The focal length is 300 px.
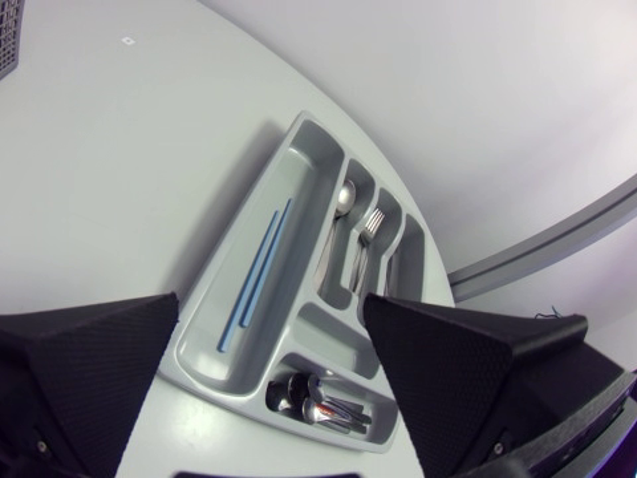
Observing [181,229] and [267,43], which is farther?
[267,43]

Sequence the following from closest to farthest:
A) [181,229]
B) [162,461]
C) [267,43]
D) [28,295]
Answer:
[28,295]
[162,461]
[181,229]
[267,43]

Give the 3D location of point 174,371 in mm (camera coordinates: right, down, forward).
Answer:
(-99, 97, 183)

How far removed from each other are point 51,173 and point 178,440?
0.846 feet

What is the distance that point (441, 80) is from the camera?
532 mm

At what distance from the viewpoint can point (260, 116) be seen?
41.2 cm

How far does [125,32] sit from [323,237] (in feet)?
1.338

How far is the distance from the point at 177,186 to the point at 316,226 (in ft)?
0.507

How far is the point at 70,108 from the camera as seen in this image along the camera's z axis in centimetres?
21.3

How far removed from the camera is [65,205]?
18.9cm

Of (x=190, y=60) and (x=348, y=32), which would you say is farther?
(x=348, y=32)

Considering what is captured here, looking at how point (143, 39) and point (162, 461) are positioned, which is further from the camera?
point (143, 39)

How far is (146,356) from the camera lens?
0.073 meters

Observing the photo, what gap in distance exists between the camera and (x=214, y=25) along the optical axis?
441mm

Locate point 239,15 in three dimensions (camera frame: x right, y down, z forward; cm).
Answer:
(-14.8, -46.9, 48.9)

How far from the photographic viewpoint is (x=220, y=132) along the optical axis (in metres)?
0.347

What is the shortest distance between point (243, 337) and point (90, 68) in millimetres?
359

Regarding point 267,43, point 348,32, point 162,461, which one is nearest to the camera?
point 162,461

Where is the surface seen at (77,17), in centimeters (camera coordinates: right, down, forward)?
(-33.7, -32.5, 24.0)

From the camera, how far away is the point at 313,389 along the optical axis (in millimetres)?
268

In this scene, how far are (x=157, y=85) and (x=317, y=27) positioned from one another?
14.35 inches

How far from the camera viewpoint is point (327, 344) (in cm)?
31.8

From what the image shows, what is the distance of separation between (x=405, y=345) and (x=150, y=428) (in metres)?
0.214
